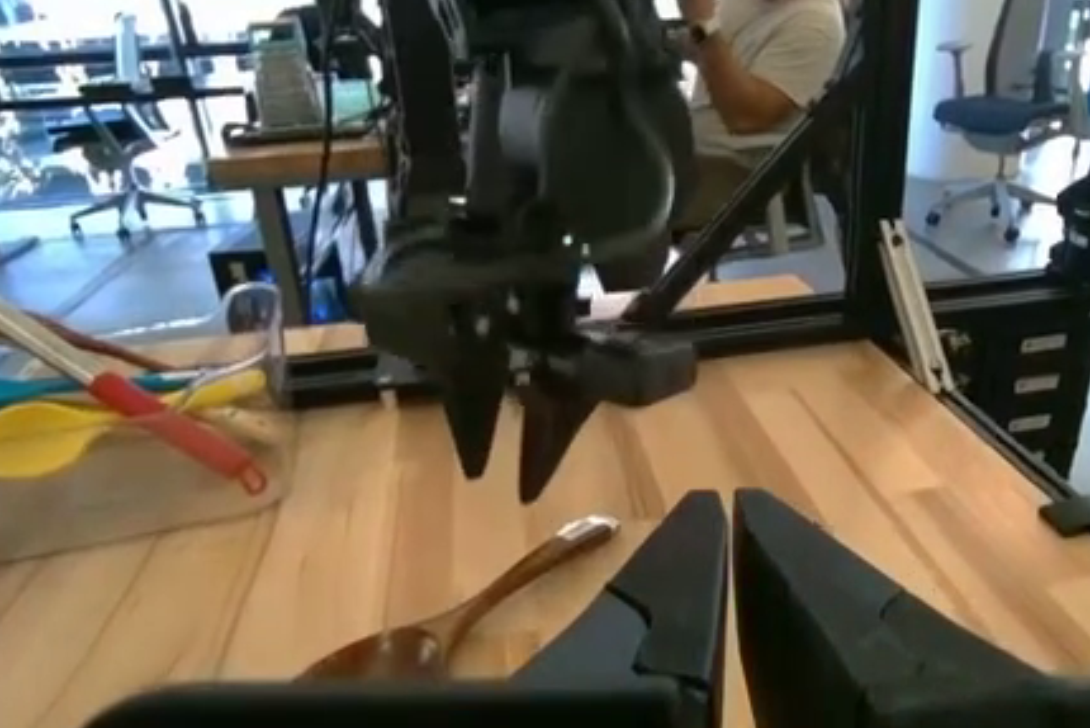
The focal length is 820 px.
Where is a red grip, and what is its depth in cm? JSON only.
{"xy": [209, 447], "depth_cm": 52.3}
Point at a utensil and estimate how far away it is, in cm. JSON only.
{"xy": [406, 653], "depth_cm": 40.3}
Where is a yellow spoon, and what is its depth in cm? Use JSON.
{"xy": [29, 440], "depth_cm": 47.6}
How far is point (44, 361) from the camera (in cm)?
52.1
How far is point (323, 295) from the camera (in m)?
2.444
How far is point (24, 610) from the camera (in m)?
0.452
